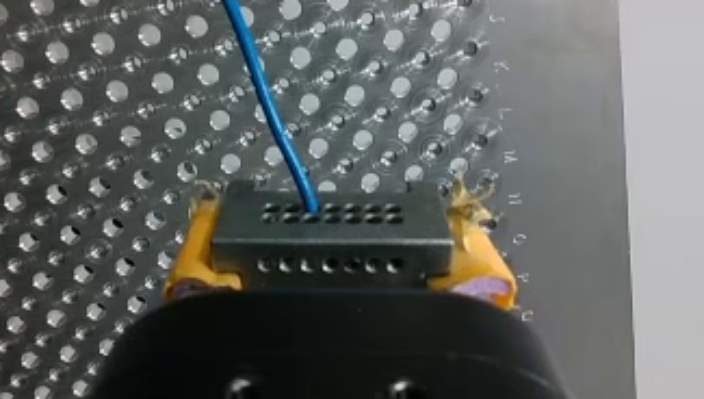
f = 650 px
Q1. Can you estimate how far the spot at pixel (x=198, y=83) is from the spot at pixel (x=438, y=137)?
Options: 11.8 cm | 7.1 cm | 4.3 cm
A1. 11.8 cm

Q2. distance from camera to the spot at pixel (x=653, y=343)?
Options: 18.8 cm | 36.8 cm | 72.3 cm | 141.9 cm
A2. 36.8 cm

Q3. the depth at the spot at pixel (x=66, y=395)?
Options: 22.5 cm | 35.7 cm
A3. 35.7 cm

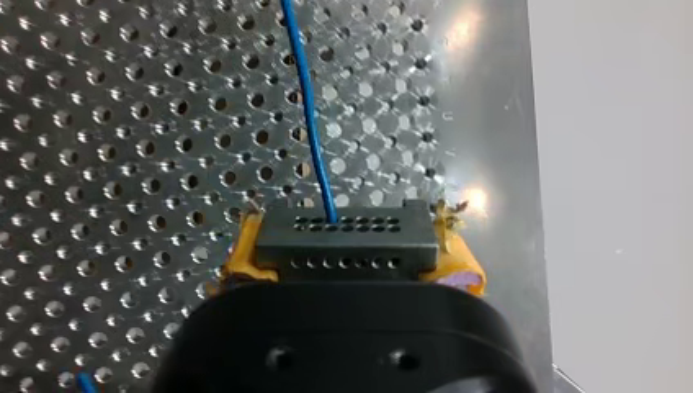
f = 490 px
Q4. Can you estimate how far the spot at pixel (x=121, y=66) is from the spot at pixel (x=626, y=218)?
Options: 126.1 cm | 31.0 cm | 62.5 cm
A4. 31.0 cm

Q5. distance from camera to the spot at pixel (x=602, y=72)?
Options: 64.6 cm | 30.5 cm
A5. 30.5 cm

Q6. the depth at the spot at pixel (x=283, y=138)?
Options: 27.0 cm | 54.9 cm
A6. 27.0 cm

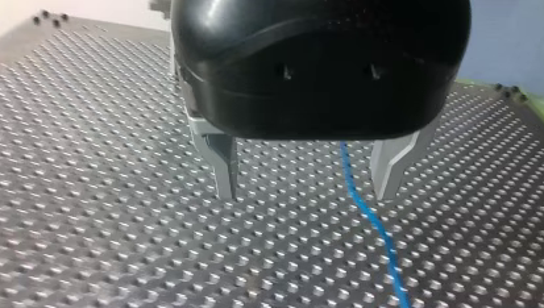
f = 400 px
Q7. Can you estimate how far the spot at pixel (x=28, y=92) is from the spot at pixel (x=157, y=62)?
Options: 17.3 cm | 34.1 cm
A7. 17.3 cm

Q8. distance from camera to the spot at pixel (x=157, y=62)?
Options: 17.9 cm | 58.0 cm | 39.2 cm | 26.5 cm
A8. 58.0 cm

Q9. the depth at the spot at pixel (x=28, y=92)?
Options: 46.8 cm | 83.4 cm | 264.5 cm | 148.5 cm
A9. 46.8 cm

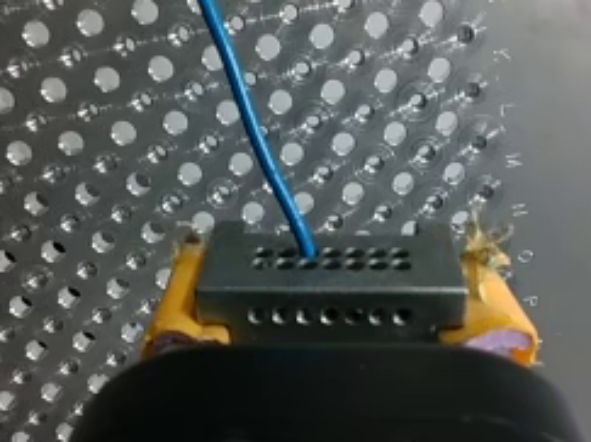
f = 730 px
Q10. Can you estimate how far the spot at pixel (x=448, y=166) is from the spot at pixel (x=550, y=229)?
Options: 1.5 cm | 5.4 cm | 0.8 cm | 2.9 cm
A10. 5.4 cm

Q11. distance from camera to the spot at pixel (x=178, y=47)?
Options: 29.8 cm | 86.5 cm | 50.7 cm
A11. 29.8 cm

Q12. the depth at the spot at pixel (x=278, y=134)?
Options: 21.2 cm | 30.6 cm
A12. 30.6 cm

